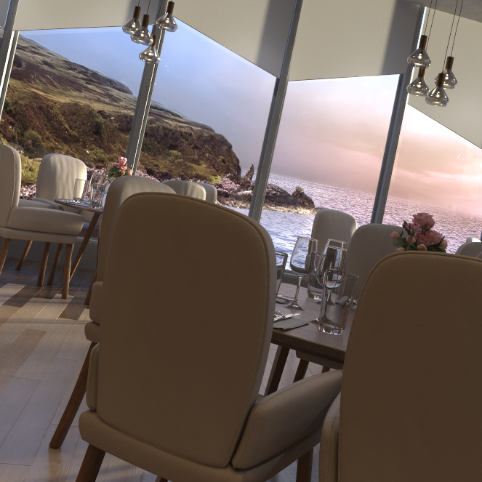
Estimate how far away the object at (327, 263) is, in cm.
203.6
